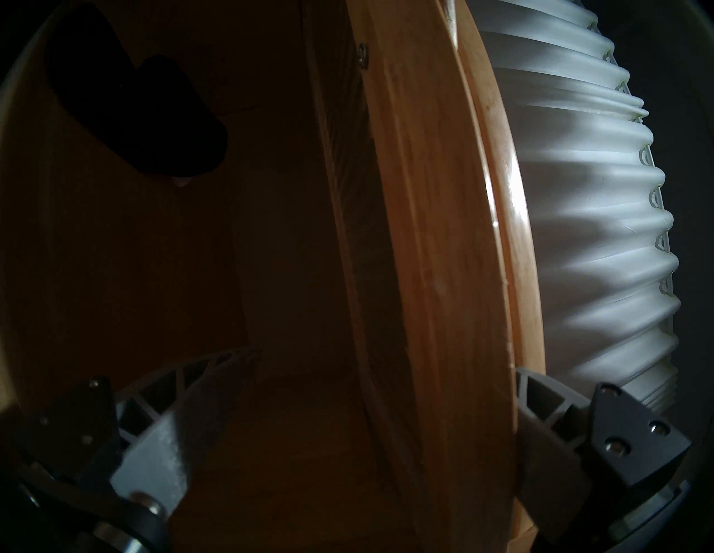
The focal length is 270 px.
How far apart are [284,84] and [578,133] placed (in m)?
1.38

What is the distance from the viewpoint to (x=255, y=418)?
0.26m

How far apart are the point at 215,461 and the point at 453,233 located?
0.24 metres

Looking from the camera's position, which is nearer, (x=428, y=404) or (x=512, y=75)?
(x=428, y=404)

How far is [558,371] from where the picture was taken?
3.439ft

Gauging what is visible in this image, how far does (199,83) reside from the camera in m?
0.27

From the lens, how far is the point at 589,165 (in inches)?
41.10

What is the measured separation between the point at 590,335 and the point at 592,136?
36.38 inches

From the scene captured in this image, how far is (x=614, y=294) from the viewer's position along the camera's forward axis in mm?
1085

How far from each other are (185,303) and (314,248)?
17.3 centimetres

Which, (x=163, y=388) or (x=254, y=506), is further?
(x=254, y=506)

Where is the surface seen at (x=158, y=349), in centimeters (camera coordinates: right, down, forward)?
(-14.4, 5.6, 18.5)

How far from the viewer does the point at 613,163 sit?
106.1cm

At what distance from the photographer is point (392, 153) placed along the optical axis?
6.1 cm

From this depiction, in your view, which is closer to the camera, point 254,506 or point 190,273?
point 254,506

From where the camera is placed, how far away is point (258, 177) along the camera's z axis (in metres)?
0.35

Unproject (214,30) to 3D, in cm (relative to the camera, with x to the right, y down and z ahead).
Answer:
(-13.1, -23.0, 20.8)
